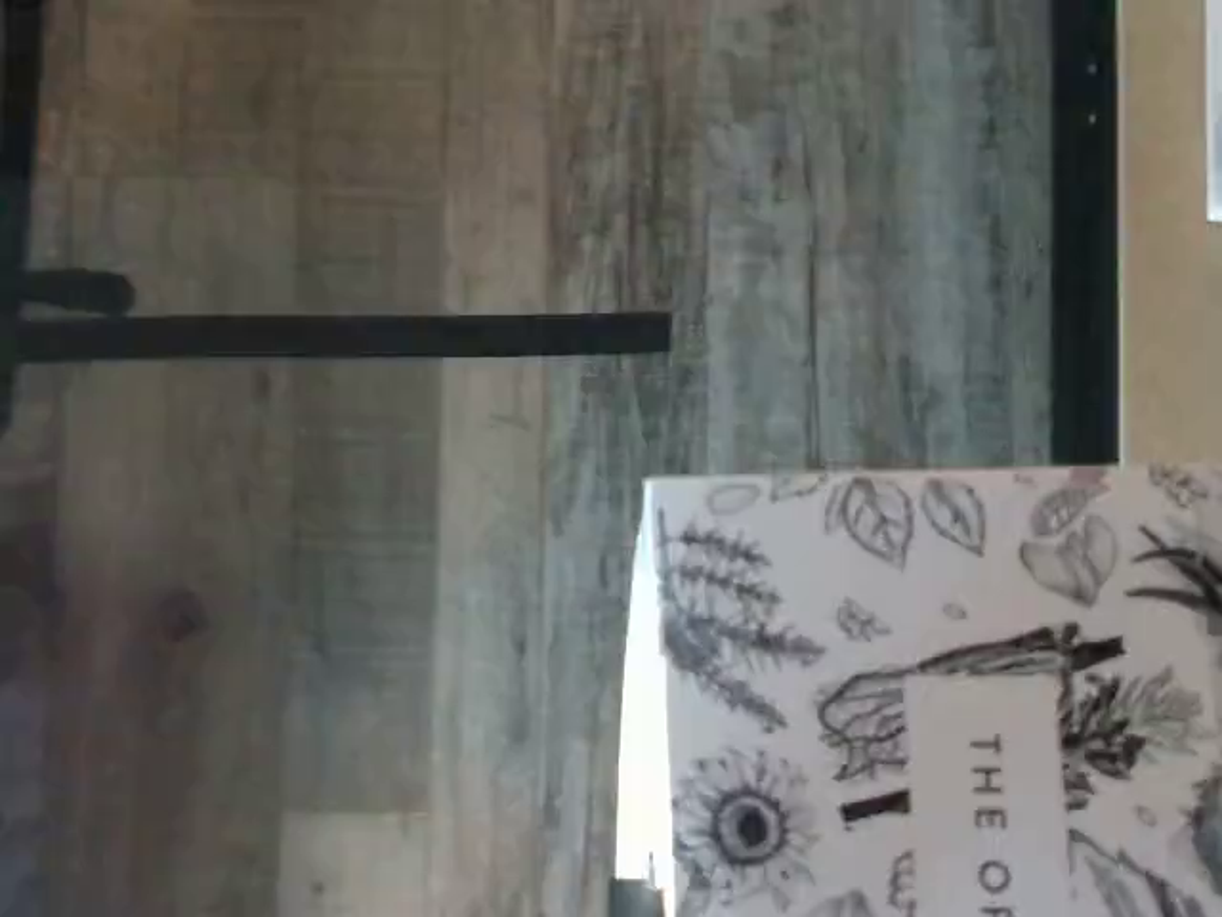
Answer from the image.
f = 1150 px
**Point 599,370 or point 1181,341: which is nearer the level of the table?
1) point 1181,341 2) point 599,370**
2

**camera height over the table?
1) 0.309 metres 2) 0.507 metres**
2

